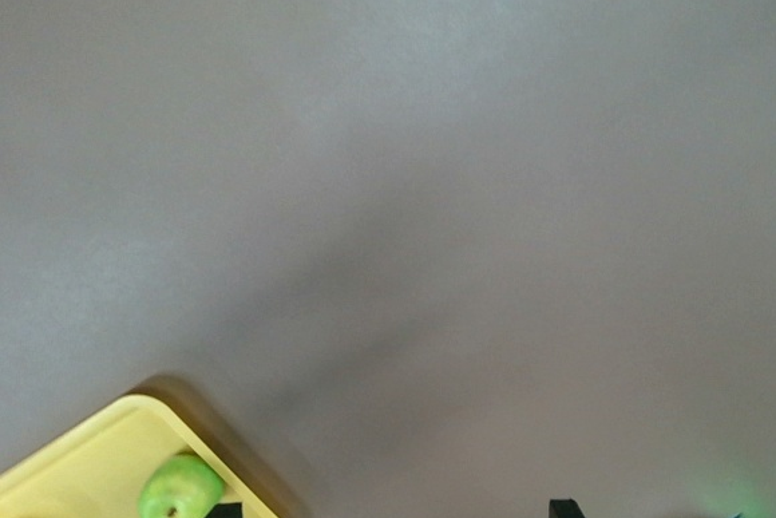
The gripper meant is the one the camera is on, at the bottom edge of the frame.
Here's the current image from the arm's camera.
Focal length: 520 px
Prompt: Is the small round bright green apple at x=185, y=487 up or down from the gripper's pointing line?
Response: down

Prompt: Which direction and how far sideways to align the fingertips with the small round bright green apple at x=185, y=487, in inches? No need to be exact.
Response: 9 in to the left

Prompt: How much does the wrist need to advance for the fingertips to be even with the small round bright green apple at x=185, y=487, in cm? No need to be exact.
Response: 34 cm

